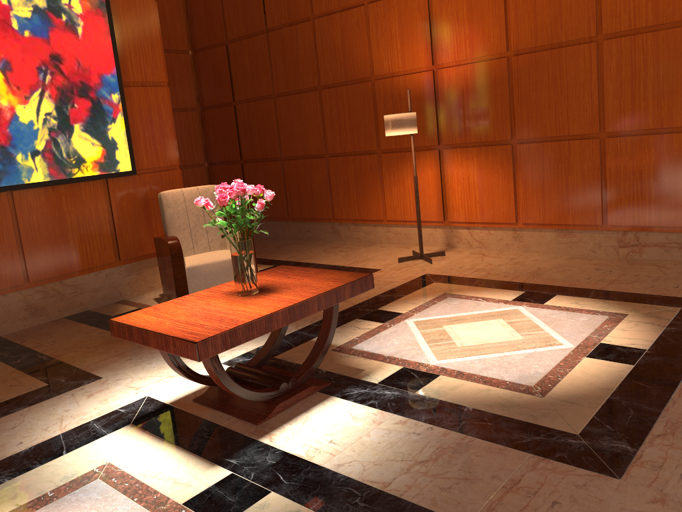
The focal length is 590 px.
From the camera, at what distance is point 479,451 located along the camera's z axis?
93.0 inches

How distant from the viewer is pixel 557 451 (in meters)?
2.31

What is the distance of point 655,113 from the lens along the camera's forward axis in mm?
4736

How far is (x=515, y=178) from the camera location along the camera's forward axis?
5639 millimetres

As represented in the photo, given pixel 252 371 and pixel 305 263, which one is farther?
pixel 305 263

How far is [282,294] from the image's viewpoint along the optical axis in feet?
9.81

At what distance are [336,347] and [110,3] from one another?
3.76m

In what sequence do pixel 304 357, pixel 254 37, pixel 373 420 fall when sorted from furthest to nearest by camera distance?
pixel 254 37, pixel 304 357, pixel 373 420

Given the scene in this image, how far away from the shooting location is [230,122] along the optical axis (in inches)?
323

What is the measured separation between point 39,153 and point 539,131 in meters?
4.30

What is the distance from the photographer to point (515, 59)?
5.40m

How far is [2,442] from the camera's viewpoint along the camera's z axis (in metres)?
2.86

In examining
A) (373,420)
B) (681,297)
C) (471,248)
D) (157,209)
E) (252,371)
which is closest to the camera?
(373,420)

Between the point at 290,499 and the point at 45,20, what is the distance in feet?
14.3

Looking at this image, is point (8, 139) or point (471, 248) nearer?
point (8, 139)

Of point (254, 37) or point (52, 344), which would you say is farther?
point (254, 37)

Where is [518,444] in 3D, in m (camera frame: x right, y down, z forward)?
(0.72, 0.85, 2.38)

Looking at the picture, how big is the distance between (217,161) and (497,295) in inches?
209

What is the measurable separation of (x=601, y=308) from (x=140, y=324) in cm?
290

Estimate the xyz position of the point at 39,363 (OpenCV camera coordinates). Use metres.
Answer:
(-2.01, 0.88, 3.95)

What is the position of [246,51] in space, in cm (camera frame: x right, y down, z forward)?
(-124, -237, 772)

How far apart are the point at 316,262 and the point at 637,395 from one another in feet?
12.9

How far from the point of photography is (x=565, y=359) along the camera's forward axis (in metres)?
3.15
